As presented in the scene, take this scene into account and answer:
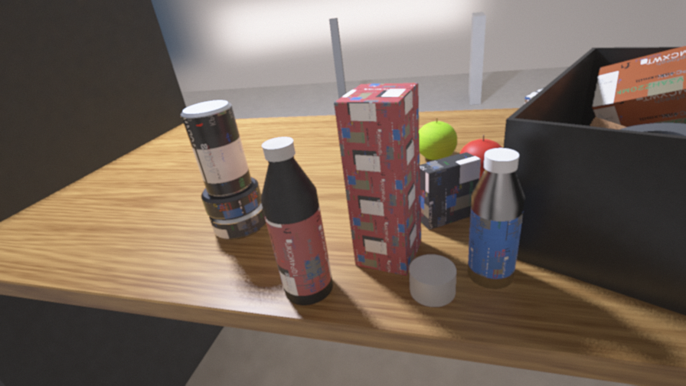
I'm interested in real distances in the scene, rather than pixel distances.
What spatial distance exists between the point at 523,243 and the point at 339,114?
258 mm

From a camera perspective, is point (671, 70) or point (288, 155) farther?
point (671, 70)

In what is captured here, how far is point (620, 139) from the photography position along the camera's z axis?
1.038 feet

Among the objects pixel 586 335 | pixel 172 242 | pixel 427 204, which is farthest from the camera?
pixel 172 242

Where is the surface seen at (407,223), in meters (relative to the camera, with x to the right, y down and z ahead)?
(0.073, 0.034, 0.411)

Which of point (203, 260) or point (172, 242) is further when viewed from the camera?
point (172, 242)

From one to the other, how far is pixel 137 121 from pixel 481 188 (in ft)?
3.138

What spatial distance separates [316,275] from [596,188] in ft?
0.948

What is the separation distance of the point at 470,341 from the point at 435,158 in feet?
1.295

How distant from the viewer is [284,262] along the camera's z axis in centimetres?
38.7

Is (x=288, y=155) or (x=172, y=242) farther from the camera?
(x=172, y=242)

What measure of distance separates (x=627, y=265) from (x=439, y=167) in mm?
220

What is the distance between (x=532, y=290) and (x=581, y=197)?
0.110 meters

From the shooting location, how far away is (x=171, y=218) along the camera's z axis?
626 millimetres

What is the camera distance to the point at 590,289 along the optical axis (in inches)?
15.09

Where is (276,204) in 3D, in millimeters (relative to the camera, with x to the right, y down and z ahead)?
(-65, 11, 352)

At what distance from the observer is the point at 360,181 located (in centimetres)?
39.4

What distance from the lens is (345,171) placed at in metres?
0.397

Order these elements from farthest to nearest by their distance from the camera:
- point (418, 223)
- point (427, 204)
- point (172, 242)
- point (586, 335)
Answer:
point (172, 242) → point (427, 204) → point (418, 223) → point (586, 335)

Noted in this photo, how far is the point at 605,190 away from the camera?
0.341 m

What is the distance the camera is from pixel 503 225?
36.0cm

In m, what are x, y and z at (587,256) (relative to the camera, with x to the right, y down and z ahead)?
(0.254, 0.066, 0.380)

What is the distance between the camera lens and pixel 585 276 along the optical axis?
39.1 cm
